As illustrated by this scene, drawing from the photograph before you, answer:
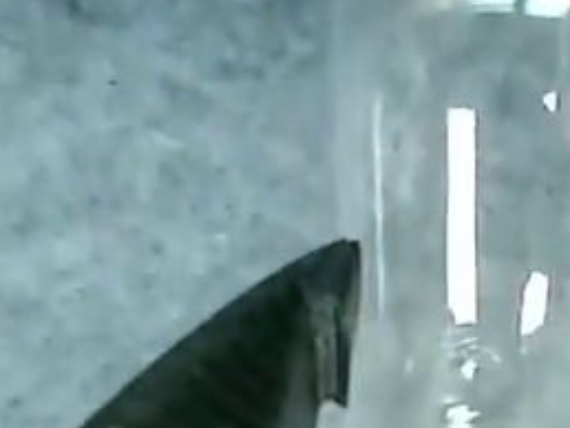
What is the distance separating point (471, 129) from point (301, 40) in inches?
1.11

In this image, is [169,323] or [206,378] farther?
[169,323]

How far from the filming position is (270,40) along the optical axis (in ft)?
0.47

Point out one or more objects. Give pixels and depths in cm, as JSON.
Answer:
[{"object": "uncapped bottle", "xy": [493, 179], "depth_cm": 14.8}]

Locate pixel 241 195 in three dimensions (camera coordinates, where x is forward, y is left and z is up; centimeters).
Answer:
(15.4, 0.6, 0.3)

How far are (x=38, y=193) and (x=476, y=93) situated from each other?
2.63 inches

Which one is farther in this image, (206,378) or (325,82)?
(325,82)

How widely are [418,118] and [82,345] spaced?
2.57 inches

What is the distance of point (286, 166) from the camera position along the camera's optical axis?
151 mm

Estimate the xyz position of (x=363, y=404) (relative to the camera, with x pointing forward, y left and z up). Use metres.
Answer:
(0.168, -0.013, -0.031)

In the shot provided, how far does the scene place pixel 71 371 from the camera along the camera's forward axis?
172mm

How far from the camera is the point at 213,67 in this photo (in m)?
0.15

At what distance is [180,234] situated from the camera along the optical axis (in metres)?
0.16

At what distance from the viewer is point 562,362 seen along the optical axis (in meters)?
0.16

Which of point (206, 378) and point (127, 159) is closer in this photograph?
point (206, 378)

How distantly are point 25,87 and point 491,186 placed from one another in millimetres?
69

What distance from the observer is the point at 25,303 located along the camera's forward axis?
0.548ft

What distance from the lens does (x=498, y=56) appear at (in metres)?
0.14
